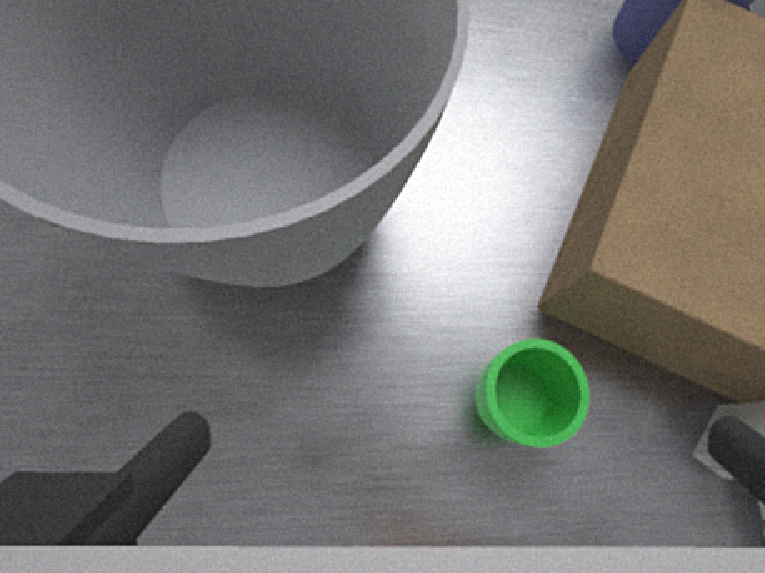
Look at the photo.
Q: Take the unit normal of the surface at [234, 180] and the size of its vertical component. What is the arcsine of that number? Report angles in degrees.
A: 90
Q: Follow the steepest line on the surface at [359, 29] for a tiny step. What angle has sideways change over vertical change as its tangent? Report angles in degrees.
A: 12
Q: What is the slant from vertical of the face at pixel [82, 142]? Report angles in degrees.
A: 12
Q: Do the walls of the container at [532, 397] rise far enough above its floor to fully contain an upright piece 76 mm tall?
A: No
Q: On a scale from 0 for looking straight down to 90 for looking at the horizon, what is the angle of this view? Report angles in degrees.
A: 16
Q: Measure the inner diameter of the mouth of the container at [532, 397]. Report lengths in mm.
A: 42
